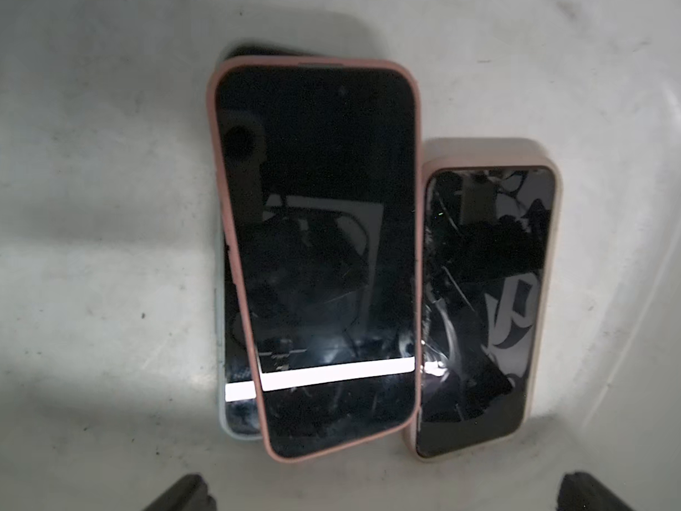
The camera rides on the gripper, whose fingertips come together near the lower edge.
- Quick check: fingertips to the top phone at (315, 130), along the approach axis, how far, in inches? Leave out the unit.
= 2.8
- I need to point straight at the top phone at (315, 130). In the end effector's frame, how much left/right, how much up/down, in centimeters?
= left by 2.0; up by 7.6
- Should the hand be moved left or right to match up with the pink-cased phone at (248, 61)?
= left
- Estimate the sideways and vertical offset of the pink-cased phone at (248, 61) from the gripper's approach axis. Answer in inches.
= left by 1.5; up by 3.7
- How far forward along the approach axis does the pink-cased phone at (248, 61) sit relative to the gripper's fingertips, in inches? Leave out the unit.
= 2.7
